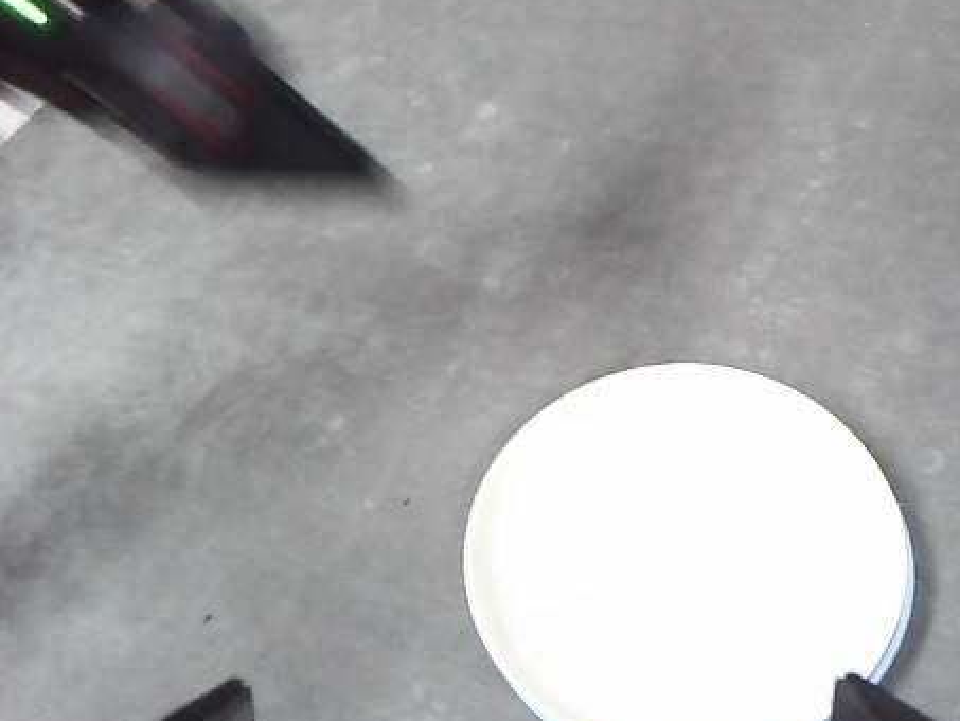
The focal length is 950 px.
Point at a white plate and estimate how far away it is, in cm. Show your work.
Location: (687, 550)
Endpoints: (538, 715), (835, 418)
Size in the image = √((835 - 538)² + (715 - 418)²) = 420 px
True size ≈ 20.7 cm
Distance = focal length × true size / size in the image = 950 × 20.7 / 420 = 46.8 cm
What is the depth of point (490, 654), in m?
0.468
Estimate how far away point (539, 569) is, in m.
0.481
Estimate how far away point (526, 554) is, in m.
0.487
